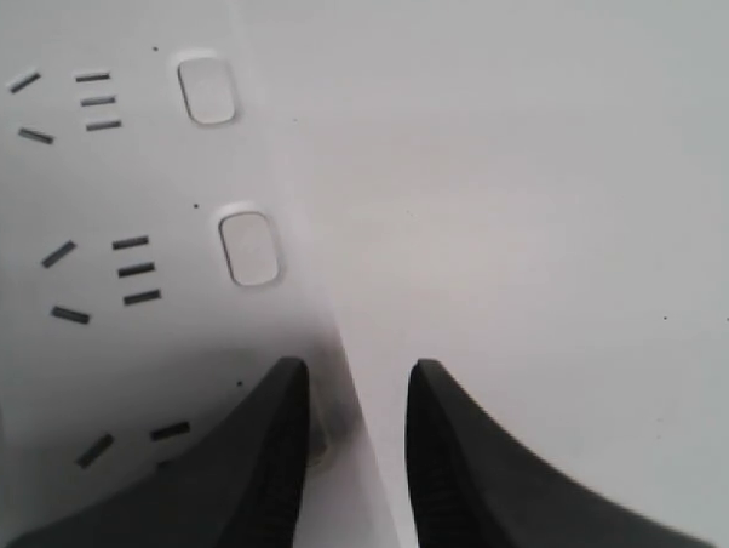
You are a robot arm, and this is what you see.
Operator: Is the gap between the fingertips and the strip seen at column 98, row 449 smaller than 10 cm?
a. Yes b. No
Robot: a
